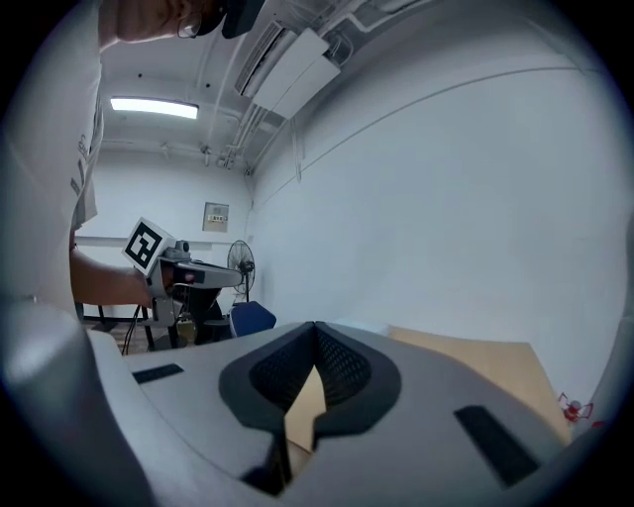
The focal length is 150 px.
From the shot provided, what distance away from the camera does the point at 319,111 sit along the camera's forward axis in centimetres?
135.1

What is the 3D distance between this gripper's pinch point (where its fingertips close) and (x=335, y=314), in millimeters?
1106

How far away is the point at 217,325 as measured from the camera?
877mm

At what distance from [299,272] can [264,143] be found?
230.2 cm

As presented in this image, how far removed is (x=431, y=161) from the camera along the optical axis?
609 mm

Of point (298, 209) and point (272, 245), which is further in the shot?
point (272, 245)

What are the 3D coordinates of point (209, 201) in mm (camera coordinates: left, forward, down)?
(1955, 2301, -859)

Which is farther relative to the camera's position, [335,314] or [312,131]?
[312,131]

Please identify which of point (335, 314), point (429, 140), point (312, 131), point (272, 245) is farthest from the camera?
point (272, 245)

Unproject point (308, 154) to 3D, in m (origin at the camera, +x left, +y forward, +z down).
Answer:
(0.095, 1.464, -1.020)

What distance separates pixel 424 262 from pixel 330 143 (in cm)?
125.4

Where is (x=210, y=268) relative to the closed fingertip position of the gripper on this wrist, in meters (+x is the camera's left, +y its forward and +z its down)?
(0.143, 0.077, -0.025)

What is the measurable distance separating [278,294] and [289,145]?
200.9 cm

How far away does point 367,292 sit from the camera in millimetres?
903

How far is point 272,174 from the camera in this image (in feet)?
6.966

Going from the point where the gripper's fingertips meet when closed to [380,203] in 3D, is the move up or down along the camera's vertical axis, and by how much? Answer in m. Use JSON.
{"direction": "up", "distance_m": 0.330}

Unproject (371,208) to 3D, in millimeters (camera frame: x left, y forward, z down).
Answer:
(-347, 899, -257)

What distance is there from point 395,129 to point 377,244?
30.14 inches

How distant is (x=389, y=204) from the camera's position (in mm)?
807

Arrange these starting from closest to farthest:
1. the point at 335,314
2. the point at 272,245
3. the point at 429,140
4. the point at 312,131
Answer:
the point at 429,140 < the point at 335,314 < the point at 312,131 < the point at 272,245

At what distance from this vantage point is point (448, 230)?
57.0 cm

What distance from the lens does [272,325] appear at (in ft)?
3.575

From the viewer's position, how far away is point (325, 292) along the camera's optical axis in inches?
46.94

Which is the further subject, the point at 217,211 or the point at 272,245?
the point at 217,211

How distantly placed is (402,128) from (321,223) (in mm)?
921

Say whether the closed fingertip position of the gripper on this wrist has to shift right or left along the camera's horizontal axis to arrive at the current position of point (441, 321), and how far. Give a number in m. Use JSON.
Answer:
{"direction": "right", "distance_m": 0.611}

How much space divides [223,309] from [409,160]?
10.391 ft
